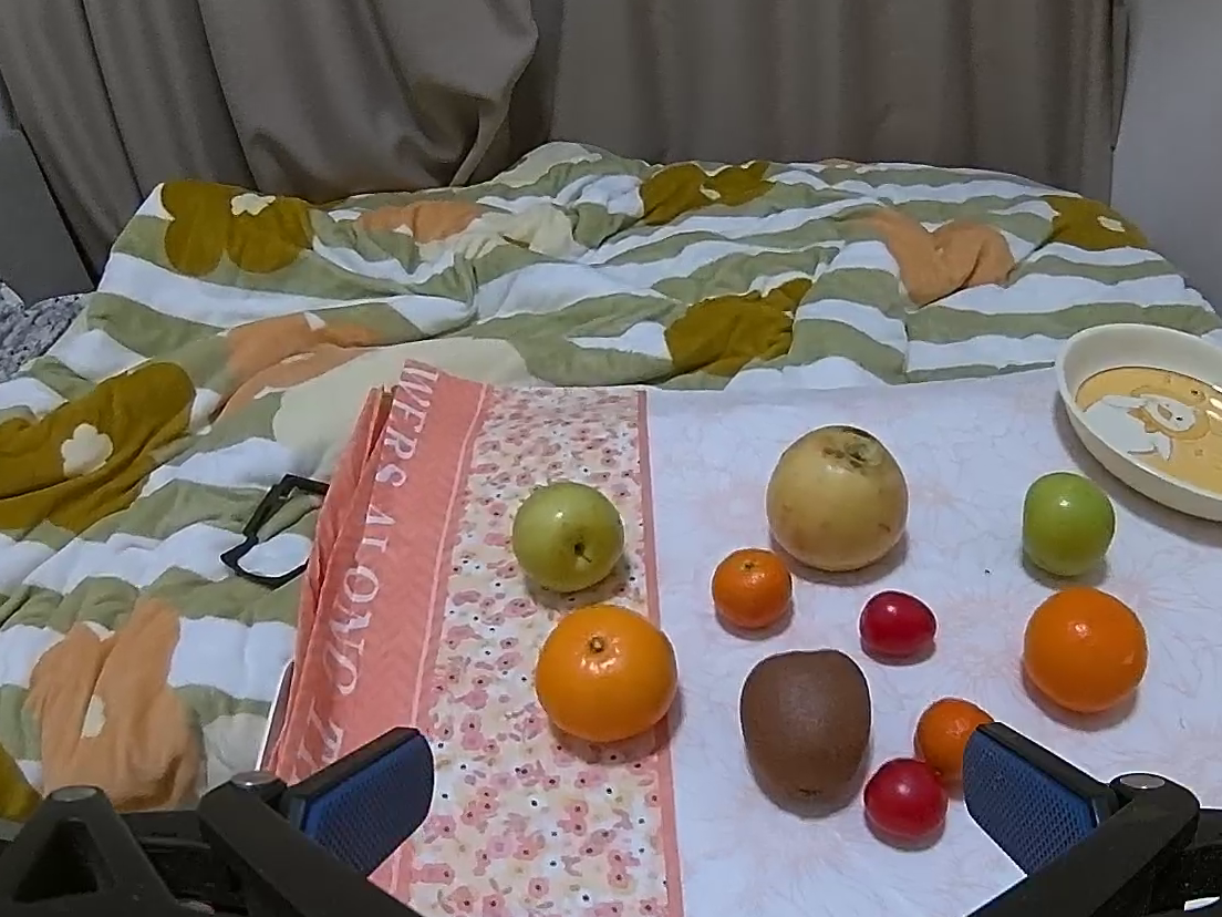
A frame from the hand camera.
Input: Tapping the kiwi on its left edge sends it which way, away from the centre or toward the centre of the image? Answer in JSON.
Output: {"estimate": "away from the centre"}
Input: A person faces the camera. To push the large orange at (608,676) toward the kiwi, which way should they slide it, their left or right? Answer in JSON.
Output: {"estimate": "left"}
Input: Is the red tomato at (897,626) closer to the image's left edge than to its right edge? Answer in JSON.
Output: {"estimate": "no"}
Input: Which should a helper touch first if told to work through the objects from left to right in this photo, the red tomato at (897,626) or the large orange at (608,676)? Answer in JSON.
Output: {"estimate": "the large orange"}
